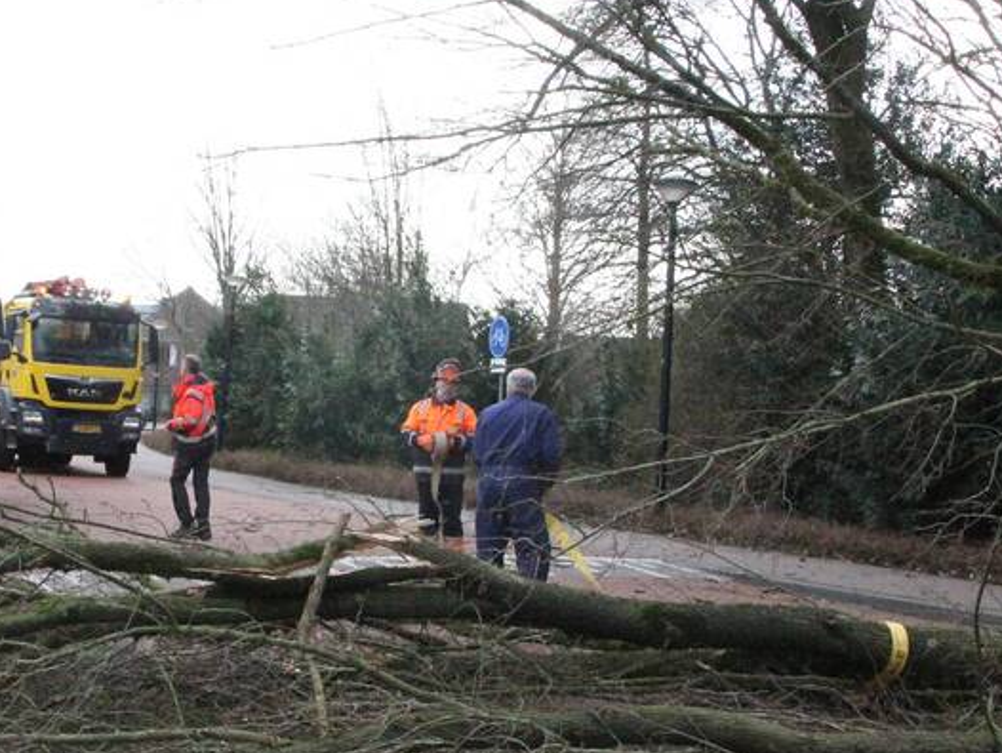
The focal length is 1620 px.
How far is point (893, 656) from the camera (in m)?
6.340
